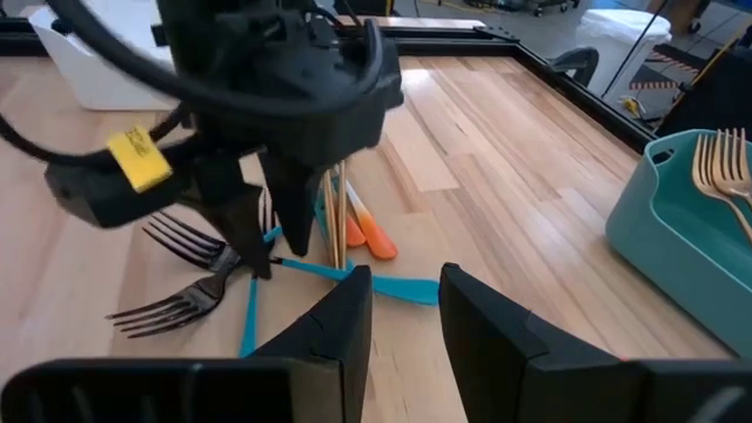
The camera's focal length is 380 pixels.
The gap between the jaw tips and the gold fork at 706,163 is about 34.9 centimeters.
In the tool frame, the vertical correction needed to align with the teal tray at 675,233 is 4.7 centimeters down.
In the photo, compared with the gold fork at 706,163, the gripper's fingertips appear lower.
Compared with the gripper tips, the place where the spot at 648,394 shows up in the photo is lower.
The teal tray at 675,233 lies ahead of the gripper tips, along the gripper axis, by 14.2 centimeters.
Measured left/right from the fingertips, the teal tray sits 19.5 centimeters right.
